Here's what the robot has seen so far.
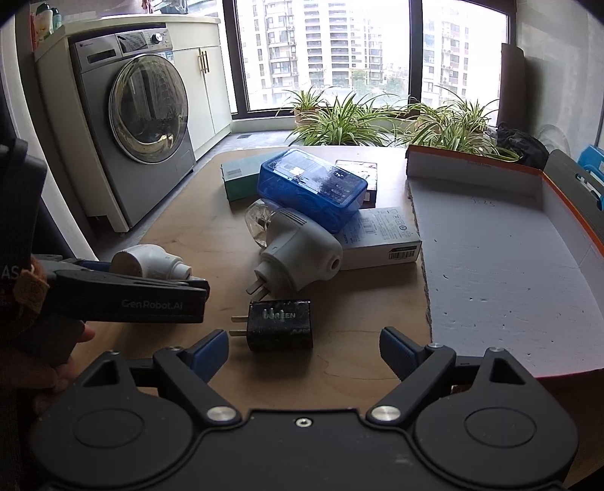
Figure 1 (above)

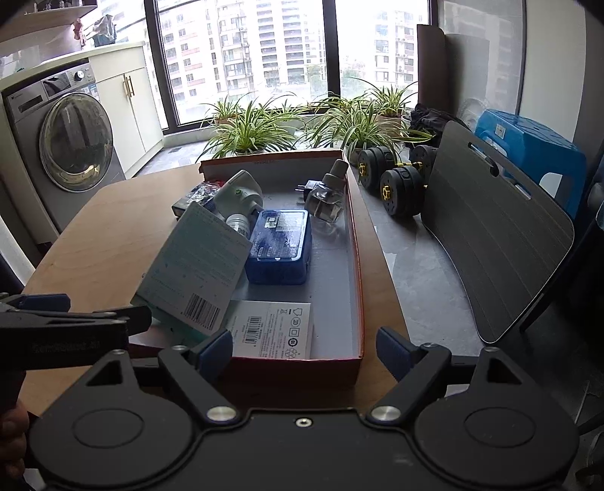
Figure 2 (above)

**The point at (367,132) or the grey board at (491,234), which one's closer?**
the grey board at (491,234)

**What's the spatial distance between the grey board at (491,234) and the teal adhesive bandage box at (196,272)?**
25.7 inches

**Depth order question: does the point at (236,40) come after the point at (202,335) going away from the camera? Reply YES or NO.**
YES

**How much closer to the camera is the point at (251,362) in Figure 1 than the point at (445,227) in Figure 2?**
23.9 inches

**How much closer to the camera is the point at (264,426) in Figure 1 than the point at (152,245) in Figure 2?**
11.4 inches

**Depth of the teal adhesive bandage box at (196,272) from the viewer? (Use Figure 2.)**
8.0 inches

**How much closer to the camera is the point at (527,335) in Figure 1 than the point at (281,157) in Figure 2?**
9.1 inches

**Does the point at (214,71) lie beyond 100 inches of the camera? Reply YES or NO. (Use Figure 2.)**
NO

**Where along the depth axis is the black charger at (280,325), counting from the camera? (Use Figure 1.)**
6.5 inches

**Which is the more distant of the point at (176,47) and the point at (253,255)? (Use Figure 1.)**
the point at (176,47)

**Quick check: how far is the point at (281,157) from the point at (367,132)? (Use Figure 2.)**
35.1 inches

